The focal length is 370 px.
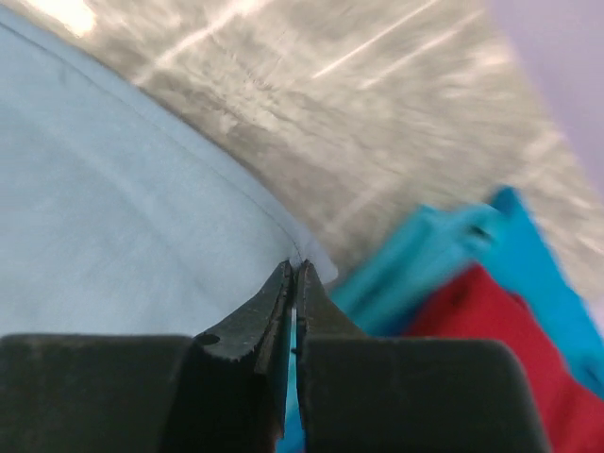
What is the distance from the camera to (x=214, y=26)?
15.7 cm

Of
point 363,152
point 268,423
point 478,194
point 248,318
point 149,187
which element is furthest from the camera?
point 478,194

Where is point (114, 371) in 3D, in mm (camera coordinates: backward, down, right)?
(-32, 13, -17)

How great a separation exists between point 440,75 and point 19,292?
0.236m

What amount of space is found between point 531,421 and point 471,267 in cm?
17.5

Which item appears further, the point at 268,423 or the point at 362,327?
the point at 362,327

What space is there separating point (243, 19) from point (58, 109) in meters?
0.085

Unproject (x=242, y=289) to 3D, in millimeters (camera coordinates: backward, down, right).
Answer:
(-200, 35, -36)

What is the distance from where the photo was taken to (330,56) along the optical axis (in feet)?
0.577

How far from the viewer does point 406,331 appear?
203mm

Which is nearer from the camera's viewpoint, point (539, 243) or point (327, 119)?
point (327, 119)

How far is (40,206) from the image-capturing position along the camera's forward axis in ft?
0.533

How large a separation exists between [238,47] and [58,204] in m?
0.106

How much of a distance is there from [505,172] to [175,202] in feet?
0.650

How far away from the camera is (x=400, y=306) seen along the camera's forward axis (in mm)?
205

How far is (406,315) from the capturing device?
0.676ft

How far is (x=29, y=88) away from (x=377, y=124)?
0.154m

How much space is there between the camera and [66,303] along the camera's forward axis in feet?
0.592

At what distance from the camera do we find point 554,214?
262 mm

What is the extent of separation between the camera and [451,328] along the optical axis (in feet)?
0.598

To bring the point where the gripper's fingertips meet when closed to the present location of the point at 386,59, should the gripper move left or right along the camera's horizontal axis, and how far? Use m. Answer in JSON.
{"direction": "right", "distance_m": 0.044}

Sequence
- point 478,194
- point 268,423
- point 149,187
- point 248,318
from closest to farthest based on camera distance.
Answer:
1. point 268,423
2. point 248,318
3. point 149,187
4. point 478,194

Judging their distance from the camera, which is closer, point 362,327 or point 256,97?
point 256,97

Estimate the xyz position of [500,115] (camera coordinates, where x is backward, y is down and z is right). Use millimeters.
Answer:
(-218, -65, 113)

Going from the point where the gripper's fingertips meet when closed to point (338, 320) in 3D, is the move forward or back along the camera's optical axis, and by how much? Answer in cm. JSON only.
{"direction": "back", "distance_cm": 6.2}

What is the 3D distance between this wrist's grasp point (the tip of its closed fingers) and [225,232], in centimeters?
5.6

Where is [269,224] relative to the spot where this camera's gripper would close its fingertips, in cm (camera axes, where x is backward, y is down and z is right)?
(-4.3, -1.9, -1.5)
